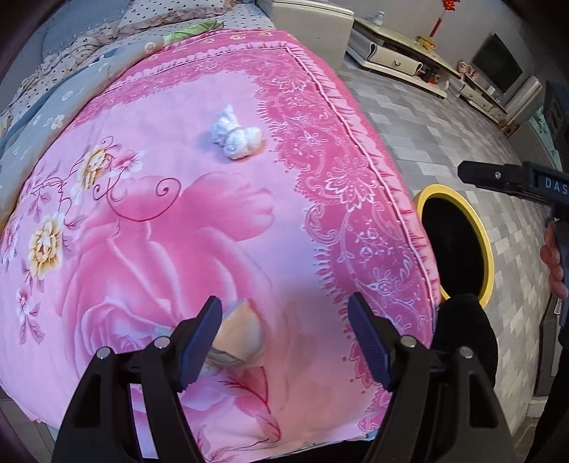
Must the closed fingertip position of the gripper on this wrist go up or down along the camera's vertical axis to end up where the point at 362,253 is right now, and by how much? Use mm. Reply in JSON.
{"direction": "up", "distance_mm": 24}

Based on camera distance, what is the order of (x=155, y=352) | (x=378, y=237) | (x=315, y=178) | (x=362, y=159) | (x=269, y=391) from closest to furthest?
(x=155, y=352) → (x=269, y=391) → (x=378, y=237) → (x=315, y=178) → (x=362, y=159)

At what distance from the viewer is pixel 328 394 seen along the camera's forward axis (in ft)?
0.530

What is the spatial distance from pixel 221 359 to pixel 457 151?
2.030m

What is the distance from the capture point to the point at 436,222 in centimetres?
44.8

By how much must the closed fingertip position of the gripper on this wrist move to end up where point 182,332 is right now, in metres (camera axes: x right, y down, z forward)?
(-0.044, 0.004, -0.048)

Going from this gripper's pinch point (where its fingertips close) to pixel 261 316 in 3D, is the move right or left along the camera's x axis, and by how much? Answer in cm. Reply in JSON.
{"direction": "left", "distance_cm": 2.0}

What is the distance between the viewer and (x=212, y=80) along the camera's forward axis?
0.320 m

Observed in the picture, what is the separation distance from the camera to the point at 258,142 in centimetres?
24.5

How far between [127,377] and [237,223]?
0.181 m

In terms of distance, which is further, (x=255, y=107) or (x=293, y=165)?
(x=255, y=107)

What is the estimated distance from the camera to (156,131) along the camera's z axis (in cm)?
27.0

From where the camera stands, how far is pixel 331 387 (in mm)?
164

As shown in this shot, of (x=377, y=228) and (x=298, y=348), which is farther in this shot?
(x=377, y=228)

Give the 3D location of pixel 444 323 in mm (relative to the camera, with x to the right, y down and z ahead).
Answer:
(194, 98, 200)

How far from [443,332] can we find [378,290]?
113mm

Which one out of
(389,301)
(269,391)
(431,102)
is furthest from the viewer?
(431,102)

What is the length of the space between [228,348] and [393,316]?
160 millimetres

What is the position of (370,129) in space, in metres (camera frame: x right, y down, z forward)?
(0.151, -0.201, 0.328)

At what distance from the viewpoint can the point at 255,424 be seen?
14.6cm

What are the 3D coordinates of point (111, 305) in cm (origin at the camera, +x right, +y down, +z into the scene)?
(-18.1, 6.5, 17.0)

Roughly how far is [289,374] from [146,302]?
0.151 m

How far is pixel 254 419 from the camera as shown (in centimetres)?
14.7

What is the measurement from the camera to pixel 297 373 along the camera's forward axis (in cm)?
16.9

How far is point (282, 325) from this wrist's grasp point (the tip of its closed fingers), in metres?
0.067

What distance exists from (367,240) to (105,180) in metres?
0.362

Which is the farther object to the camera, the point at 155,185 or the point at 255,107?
the point at 255,107
